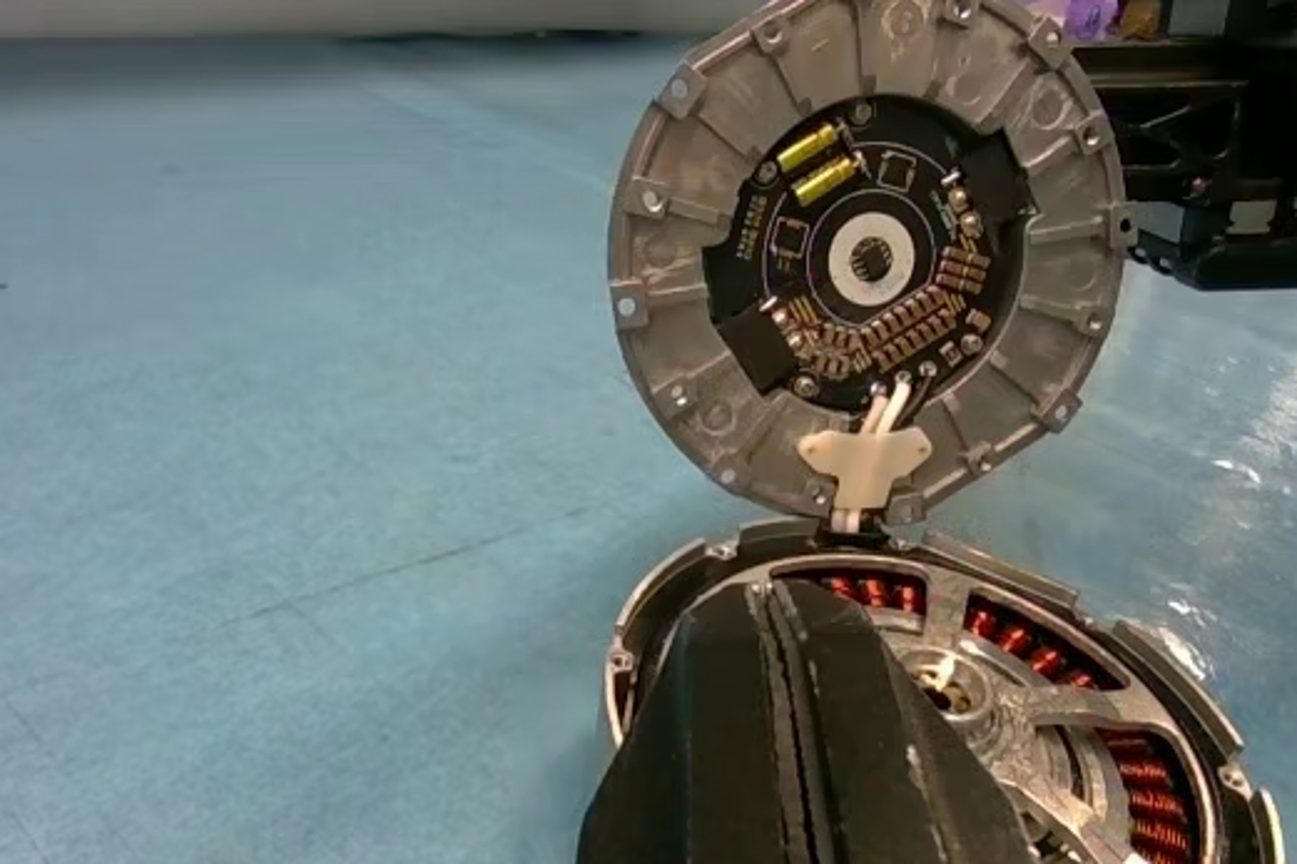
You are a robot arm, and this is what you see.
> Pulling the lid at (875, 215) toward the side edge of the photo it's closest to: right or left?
right
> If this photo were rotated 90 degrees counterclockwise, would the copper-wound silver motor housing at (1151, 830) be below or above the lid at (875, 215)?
above
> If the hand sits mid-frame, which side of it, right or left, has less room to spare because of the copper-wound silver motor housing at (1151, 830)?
right
